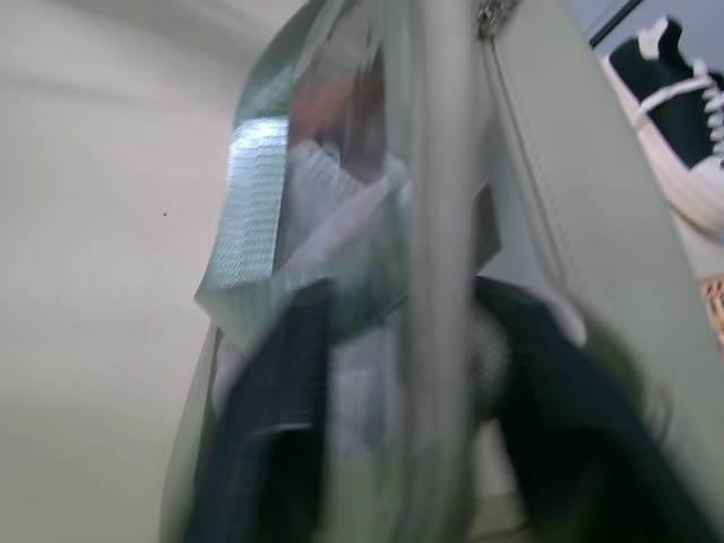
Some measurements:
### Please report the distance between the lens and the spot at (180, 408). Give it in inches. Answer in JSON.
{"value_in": 6.9}

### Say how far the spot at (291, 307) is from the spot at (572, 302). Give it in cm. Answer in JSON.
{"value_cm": 5.6}

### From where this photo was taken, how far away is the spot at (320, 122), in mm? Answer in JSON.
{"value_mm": 140}

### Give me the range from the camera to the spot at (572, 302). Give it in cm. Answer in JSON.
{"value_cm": 8.9}

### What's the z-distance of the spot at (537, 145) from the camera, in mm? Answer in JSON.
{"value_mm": 105}

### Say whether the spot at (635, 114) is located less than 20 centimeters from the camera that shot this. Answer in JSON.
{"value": false}

